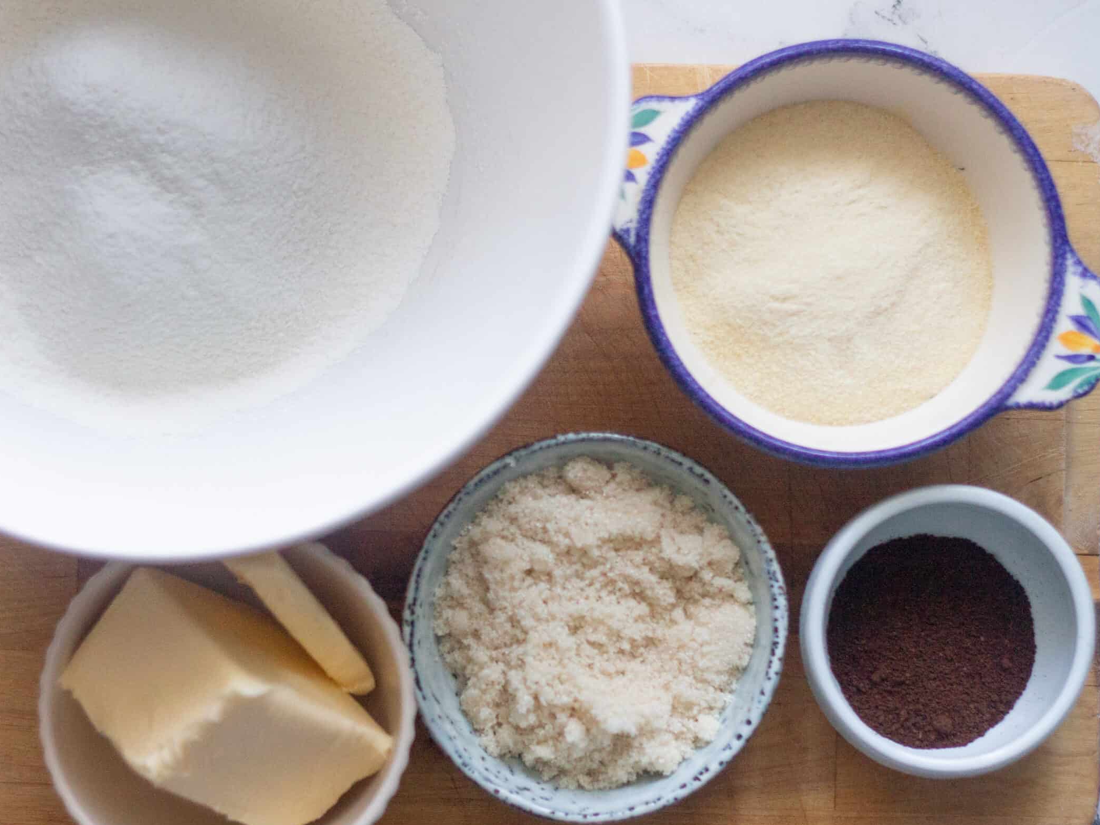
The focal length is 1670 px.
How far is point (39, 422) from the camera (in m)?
0.417
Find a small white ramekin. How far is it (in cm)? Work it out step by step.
Location: (1023, 563)
Endpoints: (854, 520), (1066, 714)
Span in pixels = √((1066 − 854)² + (714 − 520)²) = 287 px
Actual span ≈ 8.3 cm
Distance = focal length × actual span ÷ span in pixels = 1670 × 8.3 ÷ 287 = 48.3 cm
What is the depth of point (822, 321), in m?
0.474
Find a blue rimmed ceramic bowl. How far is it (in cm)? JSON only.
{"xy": [1004, 186], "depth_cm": 48.0}
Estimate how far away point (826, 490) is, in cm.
50.2
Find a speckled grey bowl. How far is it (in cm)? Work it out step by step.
Location: (444, 683)
Endpoints: (463, 771), (731, 495)
Span in pixels = √((731 − 463)² + (771 − 495)²) = 385 px
Actual span ≈ 11.1 cm
Distance = focal length × actual span ÷ span in pixels = 1670 × 11.1 ÷ 385 = 48.1 cm
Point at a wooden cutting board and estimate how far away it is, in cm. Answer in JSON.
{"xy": [776, 493], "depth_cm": 50.2}
